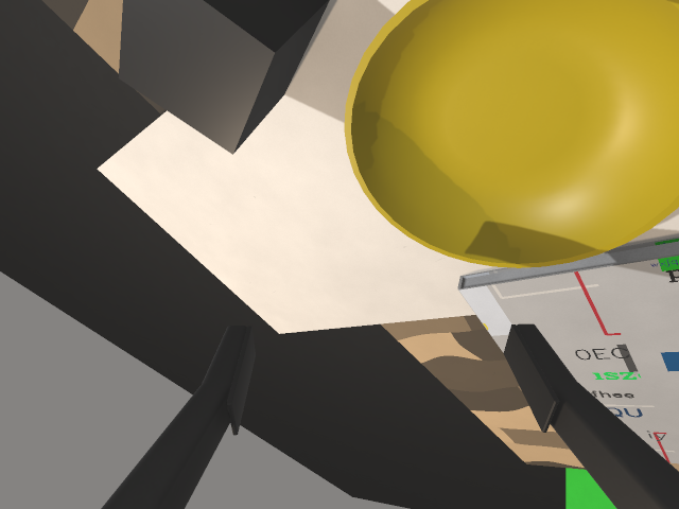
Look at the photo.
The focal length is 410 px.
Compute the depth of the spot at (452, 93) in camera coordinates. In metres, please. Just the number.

0.171

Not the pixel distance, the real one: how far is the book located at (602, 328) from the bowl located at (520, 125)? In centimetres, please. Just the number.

13.4

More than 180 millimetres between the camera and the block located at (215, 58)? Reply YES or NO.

NO

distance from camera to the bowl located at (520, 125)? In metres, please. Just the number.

0.171

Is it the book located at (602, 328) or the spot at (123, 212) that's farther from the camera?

spot at (123, 212)

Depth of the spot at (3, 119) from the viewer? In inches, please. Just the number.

76.0

